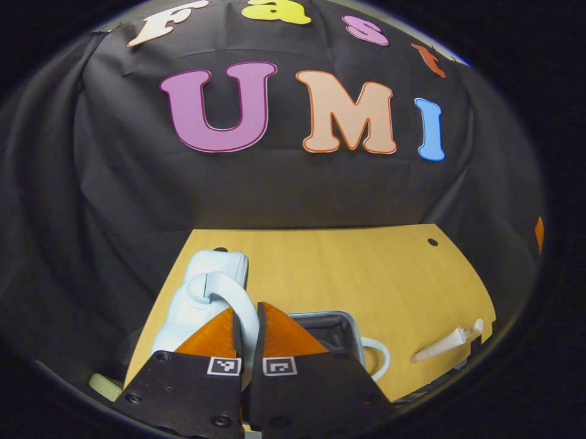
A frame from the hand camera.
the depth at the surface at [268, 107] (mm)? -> ~442 millimeters
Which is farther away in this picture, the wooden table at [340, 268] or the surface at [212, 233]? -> The surface at [212, 233]
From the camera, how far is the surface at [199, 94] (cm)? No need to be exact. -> ~38 centimeters
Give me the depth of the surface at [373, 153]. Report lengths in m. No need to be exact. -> ~0.57 meters
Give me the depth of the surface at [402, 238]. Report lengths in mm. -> ~706 millimeters
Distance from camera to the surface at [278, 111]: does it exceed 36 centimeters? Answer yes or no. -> Yes
